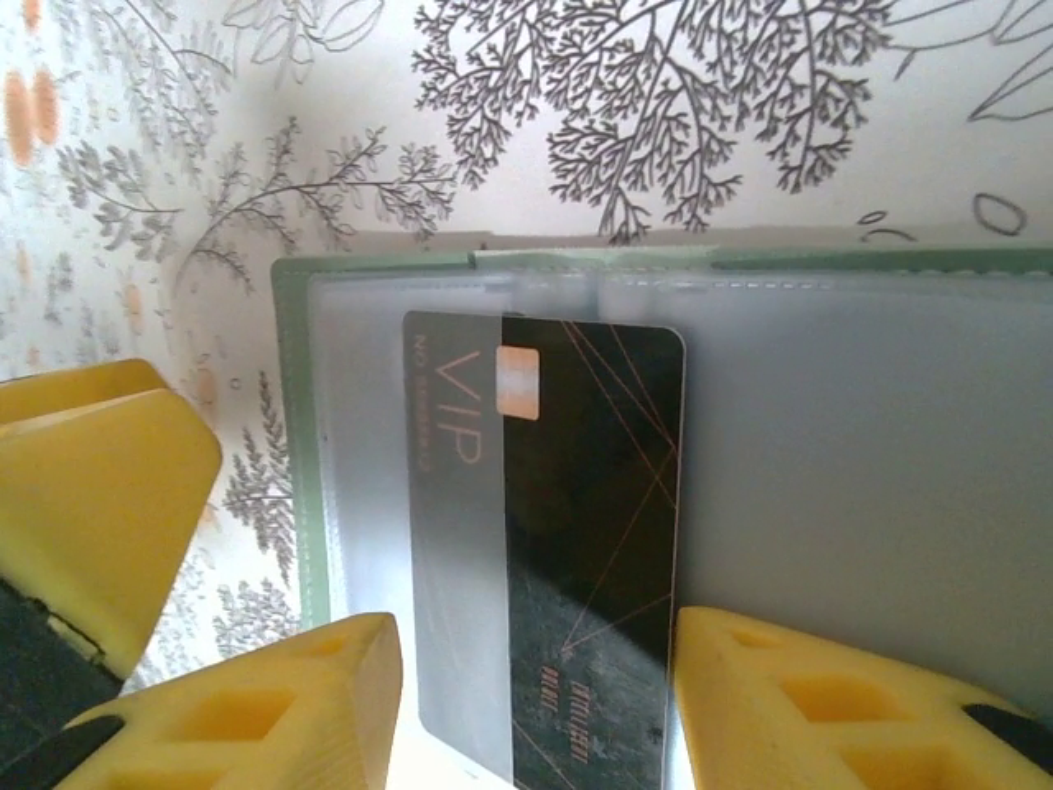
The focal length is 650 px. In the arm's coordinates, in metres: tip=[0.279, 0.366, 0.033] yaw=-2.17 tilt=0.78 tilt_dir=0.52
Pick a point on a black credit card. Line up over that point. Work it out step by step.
Black credit card: at (578, 476)
Where the gripper would land: (583, 613)
Error right in the image ≈ 0.001 m
Error up in the image ≈ 0.022 m
Image right, in the arm's axes = (cos(yaw), sin(yaw)) = (cos(-2.17), sin(-2.17)) = (-0.564, -0.826)
Image up, in the arm's axes = (-sin(yaw), cos(yaw)) = (0.826, -0.564)
Move = error right × image right + error up × image up = 0.001 × (-0.564, -0.826) + 0.022 × (0.826, -0.564) = (0.018, -0.013) m
Goal = tip + move = (0.279, 0.366) + (0.018, -0.013) = (0.297, 0.353) m
Distance to move = √(0.018² + (-0.013)²) = 0.022 m
Lined up already (within 0.02 m)? 0.022 ≥ 0.02, so no
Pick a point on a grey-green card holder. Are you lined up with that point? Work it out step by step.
Grey-green card holder: at (854, 494)
Where the gripper would land: (583, 613)
Error right in the image ≈ 0.038 m
Error up in the image ≈ 0.025 m
Image right, in the arm's axes = (cos(yaw), sin(yaw)) = (cos(-2.17), sin(-2.17)) = (-0.564, -0.826)
Image up, in the arm's axes = (-sin(yaw), cos(yaw)) = (0.826, -0.564)
Move = error right × image right + error up × image up = 0.038 × (-0.564, -0.826) + 0.025 × (0.826, -0.564) = (-0.001, -0.045) m
Goal = tip + move = (0.279, 0.366) + (-0.001, -0.045) = (0.278, 0.321) m
Distance to move = √((-0.001)² + (-0.045)²) = 0.045 m
Lined up (within 0.02 m)? 0.045 ≥ 0.02, so no
